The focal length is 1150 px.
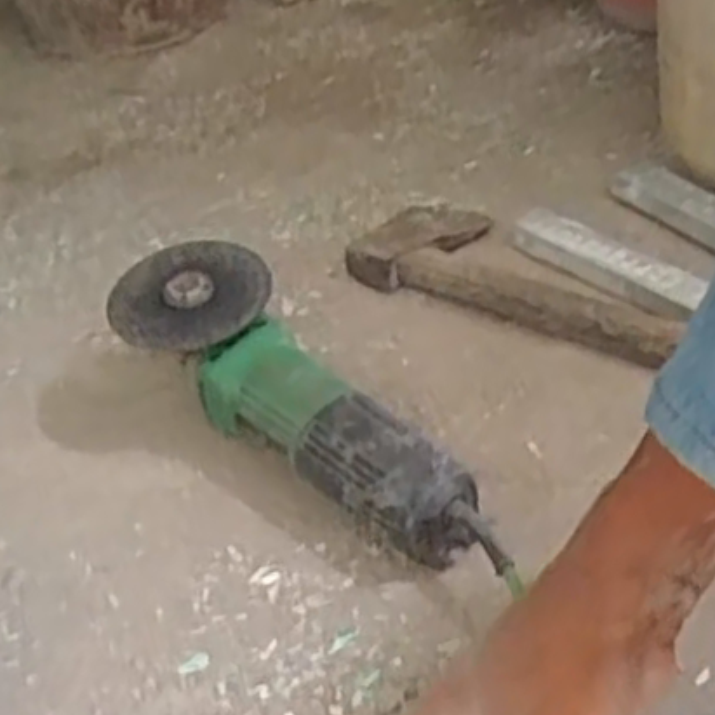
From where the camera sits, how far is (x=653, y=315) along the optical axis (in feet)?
2.465

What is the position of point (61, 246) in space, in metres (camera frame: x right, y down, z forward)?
(-0.227, -0.086, 0.920)

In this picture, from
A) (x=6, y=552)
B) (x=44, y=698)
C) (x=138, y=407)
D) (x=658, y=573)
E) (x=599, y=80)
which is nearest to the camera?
(x=658, y=573)

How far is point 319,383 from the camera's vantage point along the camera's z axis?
0.674 m

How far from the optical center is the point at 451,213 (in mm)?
899

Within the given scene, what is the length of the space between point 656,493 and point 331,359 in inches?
15.96

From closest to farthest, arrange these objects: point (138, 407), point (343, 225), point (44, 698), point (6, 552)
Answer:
point (44, 698) < point (6, 552) < point (138, 407) < point (343, 225)

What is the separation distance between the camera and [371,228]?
897 mm

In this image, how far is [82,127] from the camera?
3.524 feet

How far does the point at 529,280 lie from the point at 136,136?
0.422 m

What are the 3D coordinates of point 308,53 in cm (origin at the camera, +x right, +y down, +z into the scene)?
(-4.6, -30.1, 115.2)

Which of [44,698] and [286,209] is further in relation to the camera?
[286,209]

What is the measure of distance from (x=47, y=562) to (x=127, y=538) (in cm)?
4.5

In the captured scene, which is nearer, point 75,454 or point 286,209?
point 75,454

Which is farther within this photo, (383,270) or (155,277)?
(383,270)

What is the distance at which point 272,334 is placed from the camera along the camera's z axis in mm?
705

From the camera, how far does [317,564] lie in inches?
25.32

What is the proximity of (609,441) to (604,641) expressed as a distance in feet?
1.050

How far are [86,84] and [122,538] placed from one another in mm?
620

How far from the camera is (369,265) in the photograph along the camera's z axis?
828 millimetres

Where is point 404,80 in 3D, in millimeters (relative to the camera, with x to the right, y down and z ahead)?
(47, -267, 1115)

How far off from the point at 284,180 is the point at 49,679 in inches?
19.35

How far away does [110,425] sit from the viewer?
2.488 ft
